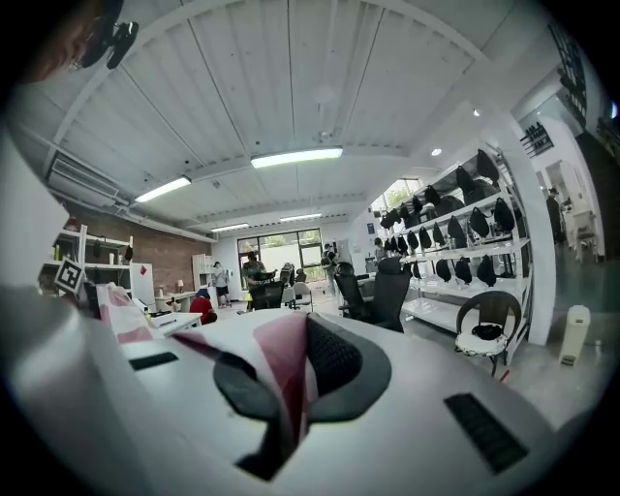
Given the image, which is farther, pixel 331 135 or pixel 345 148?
pixel 345 148

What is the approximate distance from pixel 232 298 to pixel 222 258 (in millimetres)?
1549

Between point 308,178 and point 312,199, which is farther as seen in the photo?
point 312,199

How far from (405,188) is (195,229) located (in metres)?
9.497

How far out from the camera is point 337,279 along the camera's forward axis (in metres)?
1.863

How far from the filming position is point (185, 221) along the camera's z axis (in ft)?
12.160

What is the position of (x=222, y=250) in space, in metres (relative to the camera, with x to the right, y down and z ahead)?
(-3.191, 0.284, 4.924)

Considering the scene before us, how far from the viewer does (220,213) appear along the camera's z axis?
3825mm

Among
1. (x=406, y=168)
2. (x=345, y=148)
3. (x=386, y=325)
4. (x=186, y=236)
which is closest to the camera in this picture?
(x=386, y=325)

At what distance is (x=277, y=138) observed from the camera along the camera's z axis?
1.748 m

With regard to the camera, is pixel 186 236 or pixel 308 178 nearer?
pixel 308 178

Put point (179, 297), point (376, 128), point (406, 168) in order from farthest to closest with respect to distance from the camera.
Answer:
point (179, 297)
point (406, 168)
point (376, 128)

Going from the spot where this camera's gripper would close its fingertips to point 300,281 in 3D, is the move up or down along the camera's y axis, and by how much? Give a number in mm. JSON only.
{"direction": "down", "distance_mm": 883}

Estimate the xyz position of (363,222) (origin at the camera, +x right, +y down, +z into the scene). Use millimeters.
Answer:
(2042, -765, 5272)

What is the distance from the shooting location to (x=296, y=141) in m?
1.884

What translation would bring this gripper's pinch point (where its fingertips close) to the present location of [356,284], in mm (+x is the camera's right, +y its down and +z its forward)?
(547, 418, 1473)

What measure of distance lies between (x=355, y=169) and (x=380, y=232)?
10.922ft

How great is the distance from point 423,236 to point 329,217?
3813 millimetres

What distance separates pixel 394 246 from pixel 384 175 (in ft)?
5.959

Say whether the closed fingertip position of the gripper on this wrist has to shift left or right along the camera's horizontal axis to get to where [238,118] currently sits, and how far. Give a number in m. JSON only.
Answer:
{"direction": "left", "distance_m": 0.820}

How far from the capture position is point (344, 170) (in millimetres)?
2751

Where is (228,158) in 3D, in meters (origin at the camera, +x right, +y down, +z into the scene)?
(-1.252, -1.304, 1.914)

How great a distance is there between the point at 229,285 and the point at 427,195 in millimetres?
5931

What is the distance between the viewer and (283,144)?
6.225 ft

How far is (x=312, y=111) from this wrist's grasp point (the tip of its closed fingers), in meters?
2.076

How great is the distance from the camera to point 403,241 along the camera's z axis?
6.568 feet

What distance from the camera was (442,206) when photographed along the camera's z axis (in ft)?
4.444
